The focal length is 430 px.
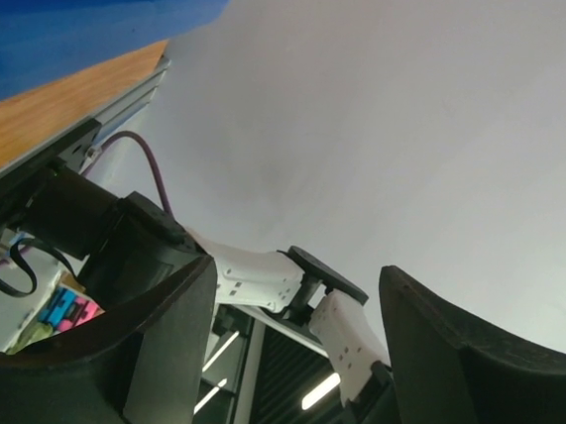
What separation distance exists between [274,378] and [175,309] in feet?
15.727

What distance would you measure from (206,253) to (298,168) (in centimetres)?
32.0

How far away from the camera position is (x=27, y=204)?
334 mm

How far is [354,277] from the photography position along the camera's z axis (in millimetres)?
745

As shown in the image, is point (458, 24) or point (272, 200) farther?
point (272, 200)

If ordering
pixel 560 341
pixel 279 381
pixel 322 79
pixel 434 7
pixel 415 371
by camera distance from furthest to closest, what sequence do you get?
1. pixel 279 381
2. pixel 560 341
3. pixel 322 79
4. pixel 434 7
5. pixel 415 371

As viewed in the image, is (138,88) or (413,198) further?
(413,198)

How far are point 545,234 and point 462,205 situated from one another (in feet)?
0.483

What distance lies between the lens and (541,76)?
55.6cm

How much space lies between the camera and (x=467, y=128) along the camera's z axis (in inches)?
23.61

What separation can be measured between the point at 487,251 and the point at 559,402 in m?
0.714

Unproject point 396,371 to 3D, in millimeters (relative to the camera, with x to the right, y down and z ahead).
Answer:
(31, 44, 116)

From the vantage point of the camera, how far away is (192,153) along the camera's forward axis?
67.3cm

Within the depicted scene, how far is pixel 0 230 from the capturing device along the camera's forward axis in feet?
1.049

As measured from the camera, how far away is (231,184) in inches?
27.28

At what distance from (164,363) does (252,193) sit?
606 millimetres

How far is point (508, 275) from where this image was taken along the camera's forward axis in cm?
71.3

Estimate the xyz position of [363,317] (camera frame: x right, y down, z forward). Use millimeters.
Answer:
(96, 125, 505)

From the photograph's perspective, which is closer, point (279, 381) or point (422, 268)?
point (422, 268)

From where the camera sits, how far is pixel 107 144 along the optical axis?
521 mm

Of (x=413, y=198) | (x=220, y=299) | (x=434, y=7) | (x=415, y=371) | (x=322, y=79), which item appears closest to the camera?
(x=415, y=371)

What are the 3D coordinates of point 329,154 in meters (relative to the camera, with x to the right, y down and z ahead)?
(0.071, -0.087, 0.645)

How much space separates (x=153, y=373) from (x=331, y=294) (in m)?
0.470
